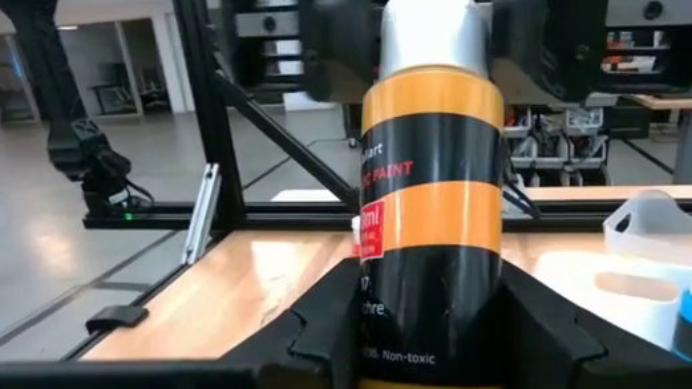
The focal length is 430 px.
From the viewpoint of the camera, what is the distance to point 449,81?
8.7 centimetres

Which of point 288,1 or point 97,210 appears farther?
point 97,210

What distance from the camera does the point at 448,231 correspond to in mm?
81

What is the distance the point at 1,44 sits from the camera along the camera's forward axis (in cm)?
467.1

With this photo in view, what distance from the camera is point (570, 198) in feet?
2.243

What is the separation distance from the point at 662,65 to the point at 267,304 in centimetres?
42.6

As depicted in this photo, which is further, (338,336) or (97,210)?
(97,210)

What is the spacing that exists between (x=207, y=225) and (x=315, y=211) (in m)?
0.164

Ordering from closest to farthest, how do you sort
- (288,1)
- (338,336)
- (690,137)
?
(338,336)
(288,1)
(690,137)

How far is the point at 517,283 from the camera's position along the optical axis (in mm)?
85

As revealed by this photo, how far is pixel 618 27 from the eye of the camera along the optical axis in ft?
0.468

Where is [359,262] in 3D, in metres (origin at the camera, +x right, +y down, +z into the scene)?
(0.003, 0.016, 0.099)

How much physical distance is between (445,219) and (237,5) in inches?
5.21

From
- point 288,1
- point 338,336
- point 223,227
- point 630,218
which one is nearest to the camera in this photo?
point 338,336

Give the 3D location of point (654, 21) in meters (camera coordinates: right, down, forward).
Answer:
(0.106, -0.060, 0.140)

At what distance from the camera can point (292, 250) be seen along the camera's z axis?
0.612 m

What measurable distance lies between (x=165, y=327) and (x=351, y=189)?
30.7 cm

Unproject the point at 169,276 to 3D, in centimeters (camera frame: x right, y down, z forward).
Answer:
(-22.8, 10.7, 57.5)

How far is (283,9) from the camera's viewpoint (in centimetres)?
16.5

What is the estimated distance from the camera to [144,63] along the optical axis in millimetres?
4735

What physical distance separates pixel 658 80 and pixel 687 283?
229mm

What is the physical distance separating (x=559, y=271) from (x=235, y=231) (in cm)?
47.6

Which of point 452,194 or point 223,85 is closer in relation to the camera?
point 452,194
